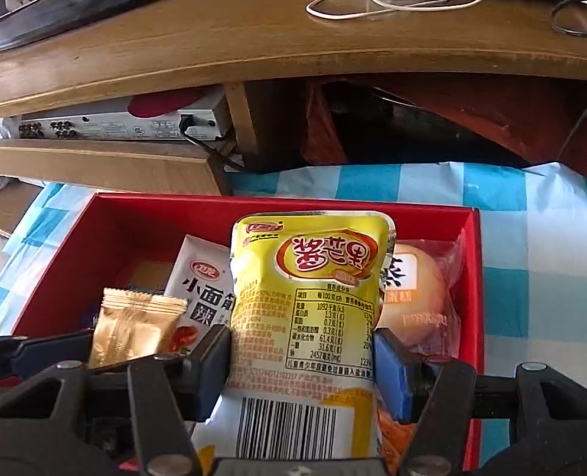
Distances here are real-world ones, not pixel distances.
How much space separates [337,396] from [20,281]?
1.214 ft

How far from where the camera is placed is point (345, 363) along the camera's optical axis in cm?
13.0

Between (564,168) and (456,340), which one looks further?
(564,168)

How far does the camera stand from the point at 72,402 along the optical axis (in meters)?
0.071

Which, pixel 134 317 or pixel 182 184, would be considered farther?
pixel 182 184

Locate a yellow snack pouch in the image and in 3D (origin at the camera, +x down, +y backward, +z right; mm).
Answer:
(310, 291), at (18, -145, 6)

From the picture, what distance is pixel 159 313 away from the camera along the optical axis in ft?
0.672

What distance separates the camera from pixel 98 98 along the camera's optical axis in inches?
13.33

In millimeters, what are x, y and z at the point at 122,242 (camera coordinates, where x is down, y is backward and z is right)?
(4, -346, -142)

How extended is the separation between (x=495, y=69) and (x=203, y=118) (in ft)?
0.837

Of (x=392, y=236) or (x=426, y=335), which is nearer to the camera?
(x=392, y=236)

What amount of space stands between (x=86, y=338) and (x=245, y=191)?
0.223 meters

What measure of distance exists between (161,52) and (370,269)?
0.288 metres

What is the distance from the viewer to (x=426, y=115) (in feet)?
1.292

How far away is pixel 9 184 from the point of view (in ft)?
2.443

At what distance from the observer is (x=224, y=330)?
0.131 meters

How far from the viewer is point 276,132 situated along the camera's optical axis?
1.344ft

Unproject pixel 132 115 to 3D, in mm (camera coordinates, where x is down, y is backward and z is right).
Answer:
(-120, -404, -159)

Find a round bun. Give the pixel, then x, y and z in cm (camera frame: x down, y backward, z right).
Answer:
(419, 296), at (3.1, -22.5, 6.6)

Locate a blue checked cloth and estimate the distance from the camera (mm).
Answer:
(561,273), 275 mm
